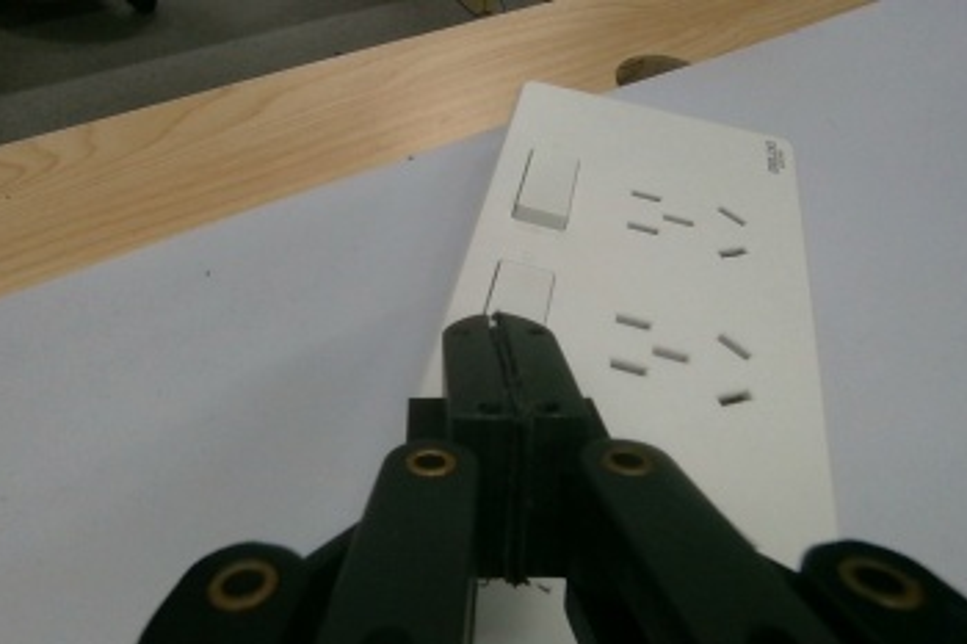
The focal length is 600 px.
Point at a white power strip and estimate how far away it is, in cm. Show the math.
Location: (636, 250)
Edges: (470, 245), (815, 362)
Size in pixels = √((815 - 470)² + (362 - 245)²) = 364 px
Real size ≈ 8.4 cm
Depth = focal length × real size / size in pixels = 600 × 8.4 / 364 = 13.8 cm
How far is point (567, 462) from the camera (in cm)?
7.8
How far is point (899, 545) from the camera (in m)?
0.137
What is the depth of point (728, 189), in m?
0.166
